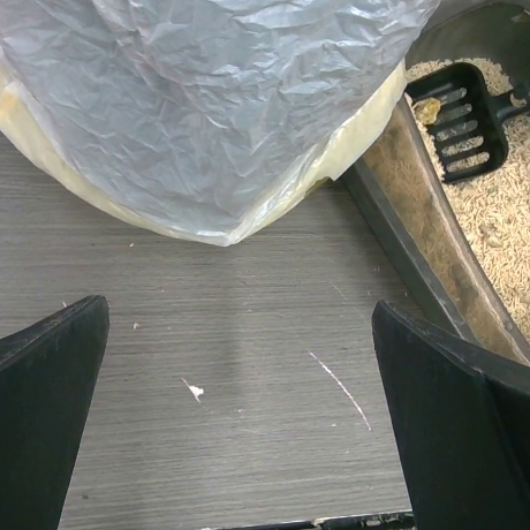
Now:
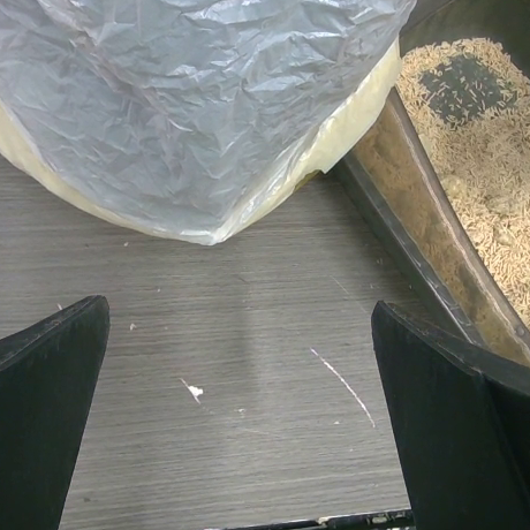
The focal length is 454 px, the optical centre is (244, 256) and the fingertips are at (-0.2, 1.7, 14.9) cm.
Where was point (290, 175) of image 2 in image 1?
[302, 181]
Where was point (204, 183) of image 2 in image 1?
[230, 181]
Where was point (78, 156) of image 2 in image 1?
[105, 154]
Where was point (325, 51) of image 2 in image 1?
[353, 58]
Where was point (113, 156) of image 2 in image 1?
[141, 153]
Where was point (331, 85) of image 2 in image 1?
[351, 93]
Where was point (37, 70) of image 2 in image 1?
[74, 70]
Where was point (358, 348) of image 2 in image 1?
[356, 352]
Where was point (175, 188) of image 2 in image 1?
[201, 185]
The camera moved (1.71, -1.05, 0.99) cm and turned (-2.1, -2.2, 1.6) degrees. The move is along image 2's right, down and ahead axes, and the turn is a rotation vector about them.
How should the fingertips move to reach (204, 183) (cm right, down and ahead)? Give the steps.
In image 1: (230, 181)
Lens distortion: small
With the camera's turn undone = (230, 181) rotated by (2.1, 2.2, -1.6) degrees = (245, 164)
Disparity in x = 245 - 204 = 41 px
Pixels from centre = 245 - 244 = 1 px
Depth = (focal length * move right - pixels from centre * move ahead) / disparity = (454 * 1.71 - 1 * 0.99) / 41 = (776.34 - 0.99) / 41 = 775.35 / 41 = 18.9 cm
Right of the camera = (x - centre x) * depth / focal length = (204 - 244) * 18.9 / 454 = -1.7 cm
Down from the camera = (y - centre y) * depth / focal length = (183 - 256) * 18.9 / 454 = -3.0 cm
From the fingertips = (right, down, depth) - fingertips = (-1.7, -3.0, 18.9) - (-0.2, 1.7, 14.9) = (-1.5, -4.7, 4.0) cm
Between the fingers? no
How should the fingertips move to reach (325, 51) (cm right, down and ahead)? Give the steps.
In image 1: (353, 58)
Lens distortion: small
With the camera's turn undone = (353, 58) rotated by (2.1, 2.2, -1.6) degrees = (368, 32)
Disparity in x = 368 - 325 = 43 px
Pixels from centre = 368 - 244 = 124 px
Depth = (focal length * move right - pixels from centre * move ahead) / disparity = (454 * 1.71 - 124 * 0.99) / 43 = (776.34 - 122.76) / 43 = 653.58 / 43 = 15.2 cm
Right of the camera = (x - centre x) * depth / focal length = (325 - 244) * 15.2 / 454 = 2.7 cm
Down from the camera = (y - centre y) * depth / focal length = (51 - 256) * 15.2 / 454 = -6.9 cm
From the fingertips = (right, down, depth) - fingertips = (2.7, -6.9, 15.2) - (-0.2, 1.7, 14.9) = (2.9, -8.6, 0.3) cm
Between the fingers? no
